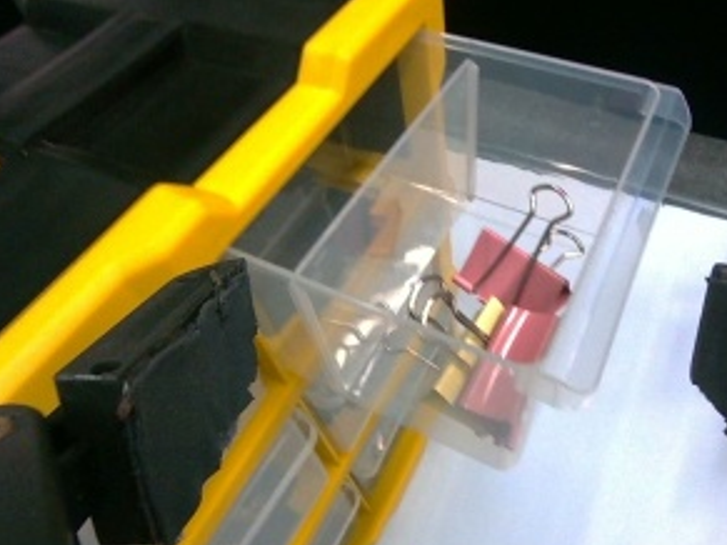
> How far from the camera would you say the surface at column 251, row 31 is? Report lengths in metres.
It's about 0.182 metres away.
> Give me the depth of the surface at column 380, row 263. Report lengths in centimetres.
18.8 centimetres or so.
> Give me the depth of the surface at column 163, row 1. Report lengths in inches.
It's about 8.1 inches away.
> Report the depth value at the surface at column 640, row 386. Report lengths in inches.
Its depth is about 15.8 inches.
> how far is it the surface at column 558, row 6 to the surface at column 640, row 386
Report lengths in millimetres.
Roughly 1128 millimetres in a straight line.
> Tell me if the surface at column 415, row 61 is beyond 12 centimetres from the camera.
Yep.
